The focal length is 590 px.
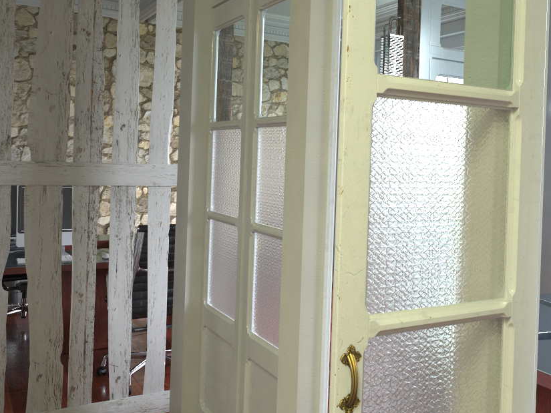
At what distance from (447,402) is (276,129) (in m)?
1.34

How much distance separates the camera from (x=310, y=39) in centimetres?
187

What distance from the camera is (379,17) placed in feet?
3.36

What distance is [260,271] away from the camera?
2.42 m

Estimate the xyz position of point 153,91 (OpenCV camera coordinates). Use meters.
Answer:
(-0.66, -0.63, 3.19)

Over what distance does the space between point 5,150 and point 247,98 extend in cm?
127

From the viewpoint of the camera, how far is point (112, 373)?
3246 millimetres

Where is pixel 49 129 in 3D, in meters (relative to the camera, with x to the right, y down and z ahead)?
(-1.13, -0.38, 2.97)

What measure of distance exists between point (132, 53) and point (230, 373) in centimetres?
170

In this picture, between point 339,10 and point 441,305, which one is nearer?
point 441,305

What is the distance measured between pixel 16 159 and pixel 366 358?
521cm

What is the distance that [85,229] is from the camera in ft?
10.2

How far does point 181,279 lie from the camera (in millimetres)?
2975

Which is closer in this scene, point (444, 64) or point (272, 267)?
point (444, 64)

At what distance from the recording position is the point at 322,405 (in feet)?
6.58

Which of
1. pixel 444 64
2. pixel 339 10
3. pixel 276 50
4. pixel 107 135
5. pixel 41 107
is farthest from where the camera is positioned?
pixel 107 135

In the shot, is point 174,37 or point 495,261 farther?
point 174,37

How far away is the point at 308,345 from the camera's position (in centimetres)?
197

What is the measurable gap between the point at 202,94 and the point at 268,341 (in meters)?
1.24

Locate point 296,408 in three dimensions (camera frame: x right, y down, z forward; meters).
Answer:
(0.07, 0.65, 1.97)

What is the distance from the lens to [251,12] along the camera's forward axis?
2461 millimetres

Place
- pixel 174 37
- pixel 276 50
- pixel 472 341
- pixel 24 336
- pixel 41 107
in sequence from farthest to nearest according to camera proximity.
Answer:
pixel 24 336, pixel 174 37, pixel 41 107, pixel 276 50, pixel 472 341

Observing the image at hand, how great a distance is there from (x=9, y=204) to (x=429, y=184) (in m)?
2.41
